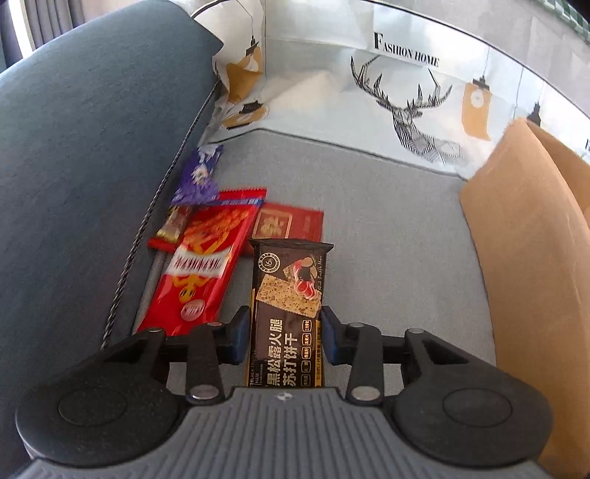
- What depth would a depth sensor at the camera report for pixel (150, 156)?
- About 175 mm
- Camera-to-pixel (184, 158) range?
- About 241 mm
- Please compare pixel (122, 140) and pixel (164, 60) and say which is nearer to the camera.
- Pixel (122, 140)
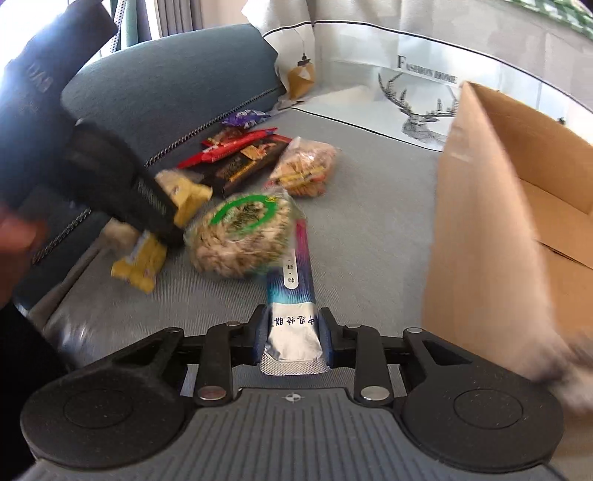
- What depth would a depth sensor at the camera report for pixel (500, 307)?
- About 76 mm
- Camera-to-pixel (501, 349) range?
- About 66 mm
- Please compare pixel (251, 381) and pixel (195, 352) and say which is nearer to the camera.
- Pixel (195, 352)
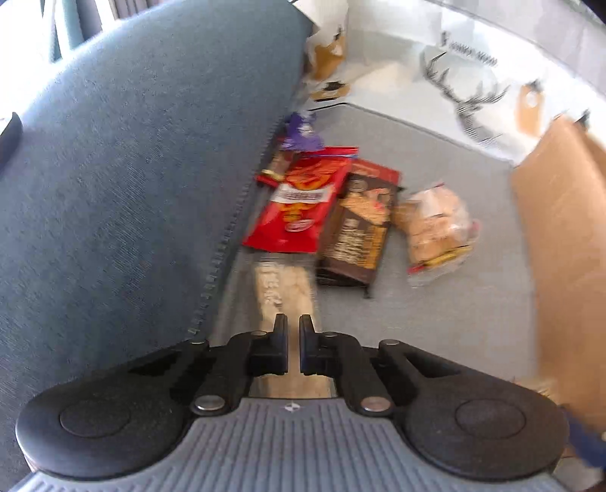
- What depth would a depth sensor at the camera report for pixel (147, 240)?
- About 106 mm
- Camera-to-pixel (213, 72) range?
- About 142 mm
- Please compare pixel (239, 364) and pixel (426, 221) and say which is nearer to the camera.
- Pixel (239, 364)
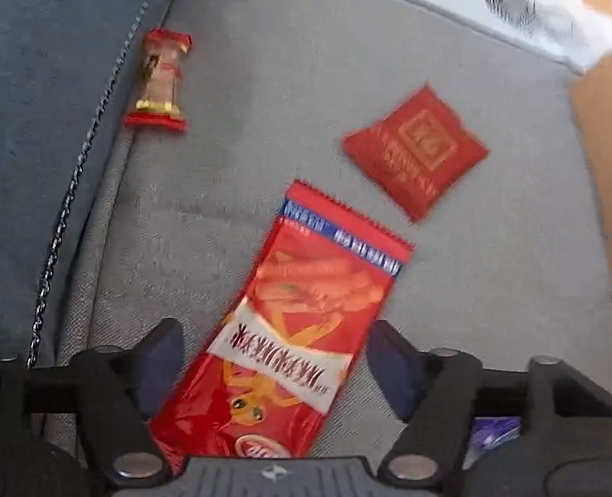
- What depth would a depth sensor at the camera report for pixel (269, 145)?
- About 227 mm
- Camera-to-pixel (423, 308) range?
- About 213 mm
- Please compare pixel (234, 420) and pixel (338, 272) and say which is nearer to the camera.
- Pixel (234, 420)
